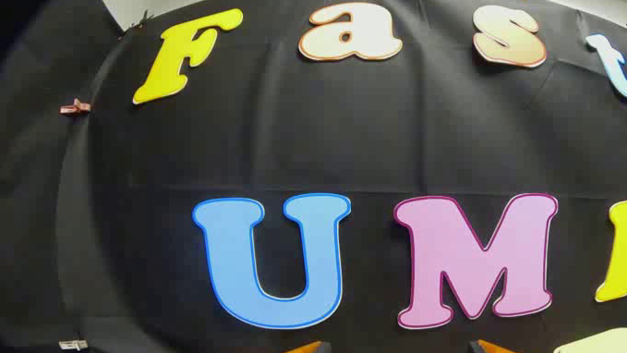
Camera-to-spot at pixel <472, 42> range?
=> approximately 54.0 cm
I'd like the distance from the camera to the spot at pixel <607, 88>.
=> approximately 44.1 cm
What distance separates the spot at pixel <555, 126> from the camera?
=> approximately 46.1 cm
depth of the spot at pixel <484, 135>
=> approximately 50.1 cm
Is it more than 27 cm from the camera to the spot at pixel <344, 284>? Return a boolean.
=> true
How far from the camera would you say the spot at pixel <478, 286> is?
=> approximately 45.7 cm
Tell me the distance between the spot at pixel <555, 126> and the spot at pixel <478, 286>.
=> approximately 42.0 cm
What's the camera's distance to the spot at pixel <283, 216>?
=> approximately 54.4 cm
